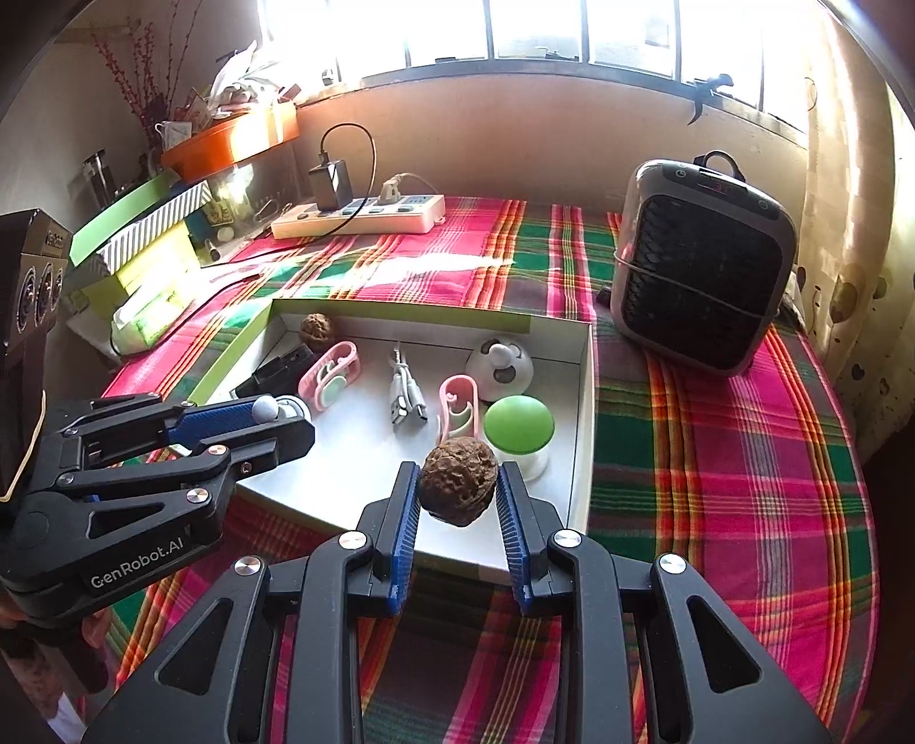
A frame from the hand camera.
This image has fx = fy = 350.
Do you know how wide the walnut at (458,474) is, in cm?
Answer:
About 2.3cm.
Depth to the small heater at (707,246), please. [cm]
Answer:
Maybe 15.1cm.
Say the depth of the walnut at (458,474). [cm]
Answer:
Maybe 10.4cm.
